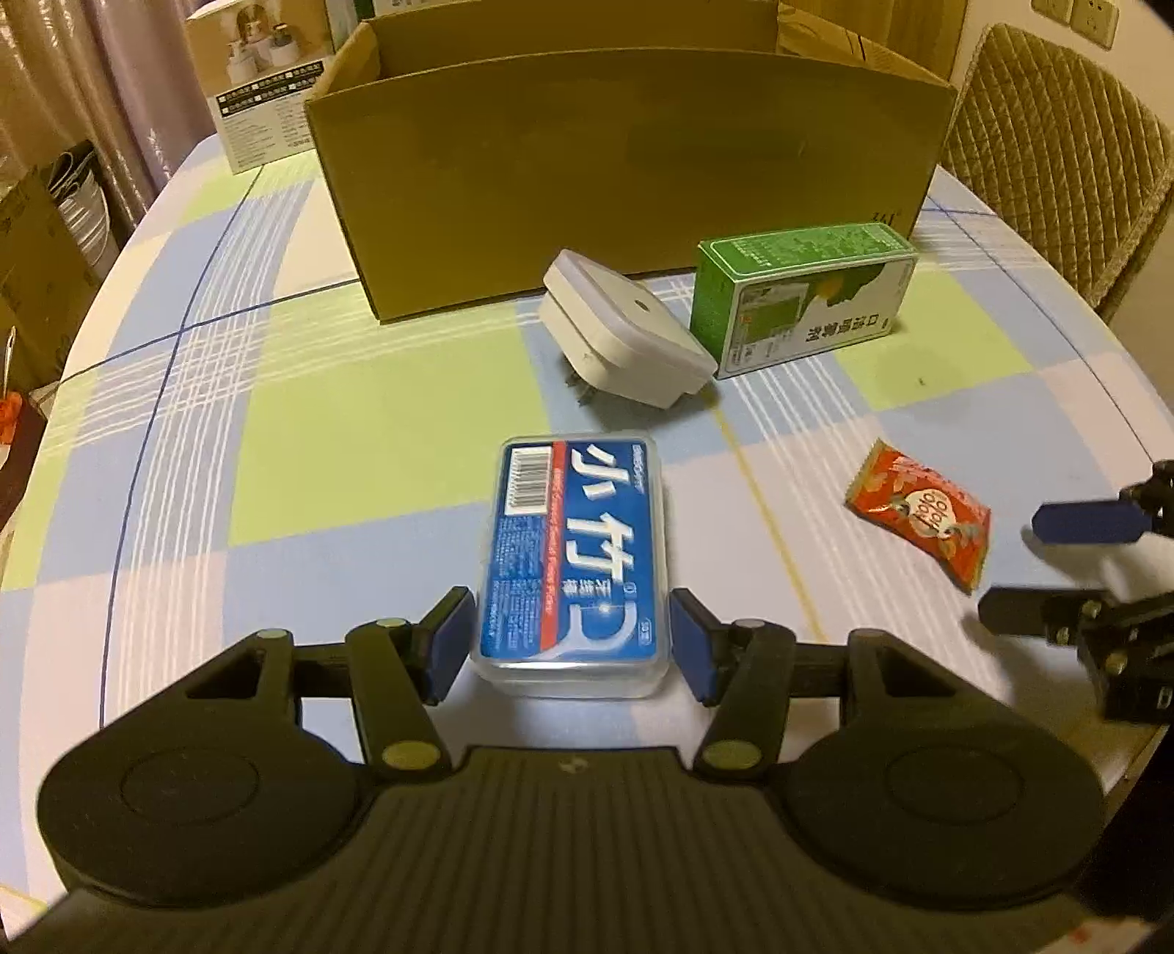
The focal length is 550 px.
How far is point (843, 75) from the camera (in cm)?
19.0
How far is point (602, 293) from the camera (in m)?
0.194
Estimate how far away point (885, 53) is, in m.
0.232
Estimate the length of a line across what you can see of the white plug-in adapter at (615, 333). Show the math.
Real size: about 7.3 cm
Endpoints: (549, 268), (679, 397)
Size in pixels = sqrt((679 - 549)^2 + (397 - 268)^2) = 183 px
